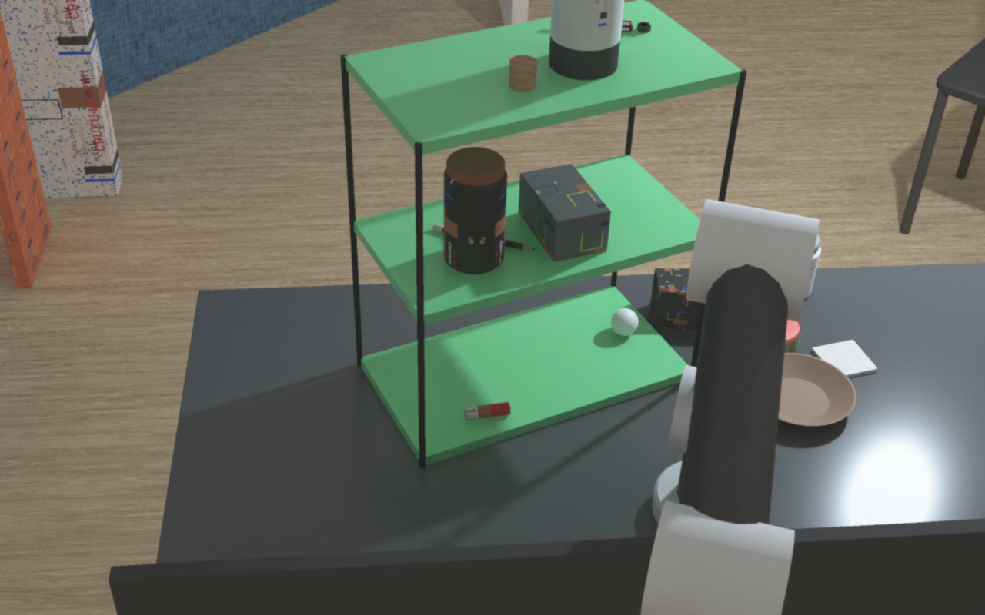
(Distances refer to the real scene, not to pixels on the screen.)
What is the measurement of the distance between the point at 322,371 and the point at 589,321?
1.409 ft

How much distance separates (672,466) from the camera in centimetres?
167.4

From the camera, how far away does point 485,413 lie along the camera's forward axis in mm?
1756

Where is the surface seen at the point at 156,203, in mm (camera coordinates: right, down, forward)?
(-923, -287, 3368)

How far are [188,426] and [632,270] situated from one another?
1.650 metres

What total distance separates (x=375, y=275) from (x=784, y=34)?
1.981 metres

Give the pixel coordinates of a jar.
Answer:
[475, 210]

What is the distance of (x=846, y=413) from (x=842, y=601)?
367 millimetres

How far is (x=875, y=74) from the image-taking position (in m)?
4.094

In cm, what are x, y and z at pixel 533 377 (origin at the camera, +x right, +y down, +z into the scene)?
(6.2, 10.5, 184.0)

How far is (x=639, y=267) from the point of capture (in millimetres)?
3192

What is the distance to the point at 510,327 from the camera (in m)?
1.933

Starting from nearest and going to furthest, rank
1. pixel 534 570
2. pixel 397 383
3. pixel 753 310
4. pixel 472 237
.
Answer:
pixel 753 310 < pixel 534 570 < pixel 472 237 < pixel 397 383

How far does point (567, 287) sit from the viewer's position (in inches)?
80.50

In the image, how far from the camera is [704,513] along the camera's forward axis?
1105 millimetres

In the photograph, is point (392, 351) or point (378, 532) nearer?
point (378, 532)

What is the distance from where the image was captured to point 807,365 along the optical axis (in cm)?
187.8

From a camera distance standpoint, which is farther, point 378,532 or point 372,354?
point 372,354

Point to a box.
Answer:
(563, 212)
